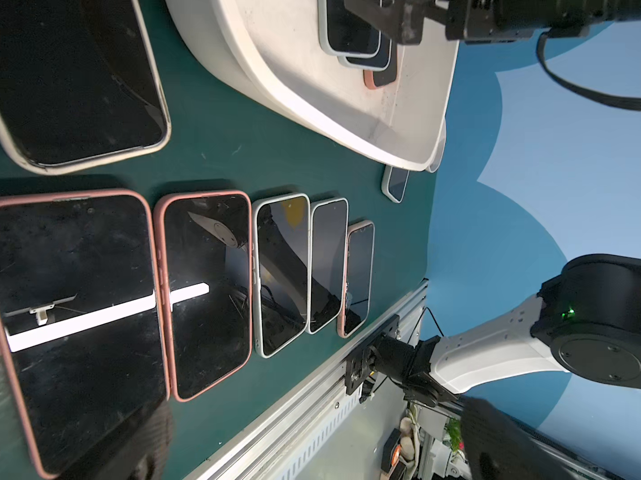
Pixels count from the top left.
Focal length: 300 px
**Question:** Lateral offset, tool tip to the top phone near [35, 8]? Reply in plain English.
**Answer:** It's 12 centimetres left.

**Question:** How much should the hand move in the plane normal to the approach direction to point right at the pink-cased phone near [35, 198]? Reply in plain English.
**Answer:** It's 13 centimetres left and 4 centimetres up.

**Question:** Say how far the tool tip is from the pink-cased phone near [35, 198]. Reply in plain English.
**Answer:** Around 15 centimetres, I'd say.

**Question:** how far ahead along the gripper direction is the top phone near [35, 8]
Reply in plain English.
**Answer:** The top phone near [35, 8]: 9 centimetres.

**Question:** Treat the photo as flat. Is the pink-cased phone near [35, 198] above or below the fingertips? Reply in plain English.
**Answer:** In the photo, the pink-cased phone near [35, 198] is above the fingertips.

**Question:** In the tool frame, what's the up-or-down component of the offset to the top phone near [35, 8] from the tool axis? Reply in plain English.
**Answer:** Nudge it 11 centimetres up.

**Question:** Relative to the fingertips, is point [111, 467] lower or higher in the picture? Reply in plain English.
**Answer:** In the picture, point [111, 467] appears lower than the fingertips.

